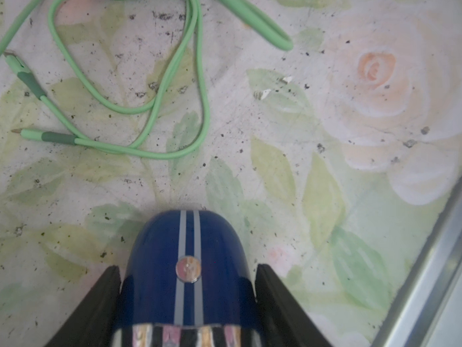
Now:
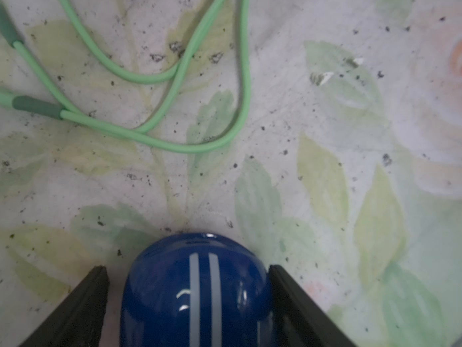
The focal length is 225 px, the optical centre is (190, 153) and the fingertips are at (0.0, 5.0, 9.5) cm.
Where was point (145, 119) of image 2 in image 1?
[135, 138]
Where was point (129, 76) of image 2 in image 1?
[121, 110]
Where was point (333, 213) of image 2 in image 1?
[284, 192]
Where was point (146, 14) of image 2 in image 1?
[130, 66]
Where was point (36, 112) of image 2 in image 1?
[57, 142]
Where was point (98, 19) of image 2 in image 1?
[97, 74]
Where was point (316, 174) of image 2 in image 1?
[267, 164]
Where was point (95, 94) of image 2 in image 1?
[98, 125]
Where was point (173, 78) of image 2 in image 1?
[153, 107]
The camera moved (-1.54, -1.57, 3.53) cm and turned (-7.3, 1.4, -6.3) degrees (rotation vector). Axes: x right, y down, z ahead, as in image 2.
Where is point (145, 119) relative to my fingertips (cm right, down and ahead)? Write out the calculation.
Match in image 1: (135, 138)
Lens distortion: small
With the camera's turn undone = (135, 138) rotated by (7.3, -1.4, 6.3) degrees = (132, 102)
Shift in y = 102 - 119 = -17 px
Pixels from centre = 102 - 153 = -51 px
Depth = (focal length * move down - pixels from centre * move ahead) / shift = (225 * (-1.57) - (-51) * 3.53) / (-17) = (-353.25 - (-180.03)) / (-17) = -173.22 / (-17) = 10.2 cm
Right of the camera = (x - centre x) * depth / focal length = (145 - 190) * 10.2 / 225 = -2.0 cm
Down from the camera = (y - centre y) * depth / focal length = (119 - 153) * 10.2 / 225 = -1.5 cm
From the fingertips = (right, down, depth) - fingertips = (-2.0, -1.5, 10.2) - (0.0, 5.0, 9.5) = (-2.0, -6.5, 0.7) cm
Between the fingers? no
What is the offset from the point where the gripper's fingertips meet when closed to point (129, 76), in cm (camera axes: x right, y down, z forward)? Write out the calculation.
Match in image 1: (121, 110)
Lens distortion: small
With the camera's turn undone = (121, 110) rotated by (7.3, -1.4, 6.3) degrees = (119, 71)
Shift in x = 119 - 129 = -10 px
Pixels from centre = 119 - 190 = -71 px
Depth = (focal length * move right - pixels from centre * move ahead) / shift = (225 * (-1.54) - (-71) * 3.53) / (-10) = (-346.5 - (-250.63)) / (-10) = -95.87 / (-10) = 9.6 cm
Right of the camera: about -2.6 cm
Down from the camera: about -3.0 cm
From the fingertips = (right, down, depth) - fingertips = (-2.6, -3.0, 9.6) - (0.0, 5.0, 9.5) = (-2.6, -8.0, 0.1) cm
Between the fingers? no
